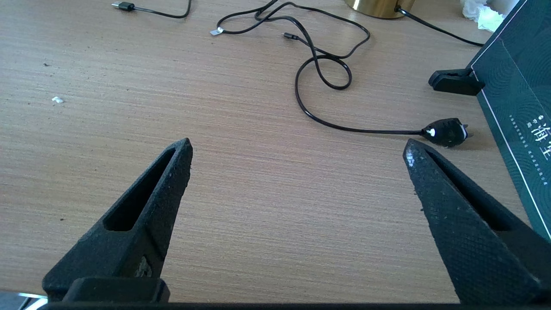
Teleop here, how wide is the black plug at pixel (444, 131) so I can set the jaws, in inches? about 1.2 inches
